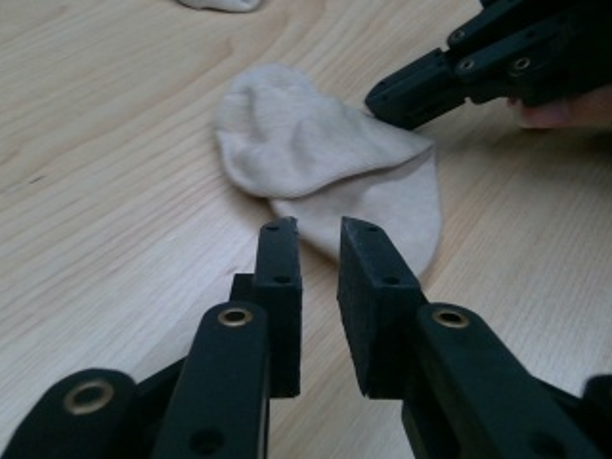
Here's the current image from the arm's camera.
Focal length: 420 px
Q1. From the camera, how far is point (37, 349)?
A1. 0.134 m

Q2. What's the distance from my viewpoint to point (352, 48)?
A2. 0.259 m

Q3. How far is point (563, 159) from me, looking through this camera?
A3. 0.225 m

